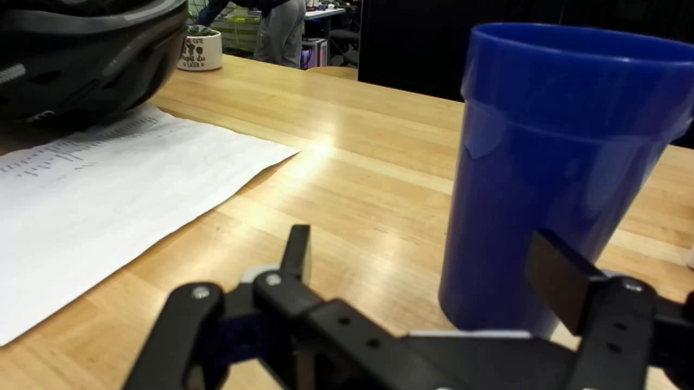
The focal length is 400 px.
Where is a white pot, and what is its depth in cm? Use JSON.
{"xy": [201, 52], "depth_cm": 68.0}
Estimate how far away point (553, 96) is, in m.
0.14
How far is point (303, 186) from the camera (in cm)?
35.0
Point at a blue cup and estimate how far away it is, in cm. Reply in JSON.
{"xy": [579, 92], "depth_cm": 13.2}
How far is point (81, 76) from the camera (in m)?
0.35
